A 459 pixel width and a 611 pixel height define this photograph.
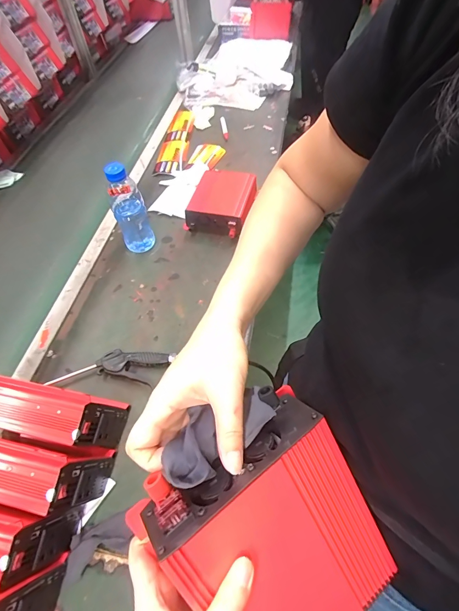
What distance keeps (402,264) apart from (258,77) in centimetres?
131.8

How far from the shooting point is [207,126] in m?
1.09

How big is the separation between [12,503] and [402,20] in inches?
22.20

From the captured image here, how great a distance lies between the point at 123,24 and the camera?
1.52 metres

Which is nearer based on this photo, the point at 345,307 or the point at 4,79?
the point at 345,307

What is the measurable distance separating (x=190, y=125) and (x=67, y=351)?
0.84 metres

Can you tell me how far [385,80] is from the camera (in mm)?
206

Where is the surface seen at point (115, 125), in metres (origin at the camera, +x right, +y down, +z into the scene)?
(-0.425, -0.667, 1.227)

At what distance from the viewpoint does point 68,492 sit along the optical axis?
0.42 metres

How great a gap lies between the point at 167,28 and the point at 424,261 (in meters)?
2.05

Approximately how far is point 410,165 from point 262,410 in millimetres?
191

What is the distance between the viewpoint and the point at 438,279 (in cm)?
17.1

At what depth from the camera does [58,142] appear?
1.09 metres

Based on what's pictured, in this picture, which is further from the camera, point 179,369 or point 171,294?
point 171,294

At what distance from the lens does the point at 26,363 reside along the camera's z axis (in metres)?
0.63

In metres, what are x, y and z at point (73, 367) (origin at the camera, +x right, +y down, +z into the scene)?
(-0.292, 0.117, 0.619)

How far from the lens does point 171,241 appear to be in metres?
0.81

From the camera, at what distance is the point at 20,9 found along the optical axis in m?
0.95

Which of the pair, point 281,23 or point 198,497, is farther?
point 281,23

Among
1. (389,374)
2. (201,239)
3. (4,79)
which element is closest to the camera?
(389,374)

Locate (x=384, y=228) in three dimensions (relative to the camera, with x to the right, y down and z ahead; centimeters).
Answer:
(8.8, -4.4, 18.8)

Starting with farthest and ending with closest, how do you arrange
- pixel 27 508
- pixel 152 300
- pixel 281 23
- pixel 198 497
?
pixel 281 23 → pixel 152 300 → pixel 27 508 → pixel 198 497

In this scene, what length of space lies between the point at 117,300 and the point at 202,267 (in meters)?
0.20
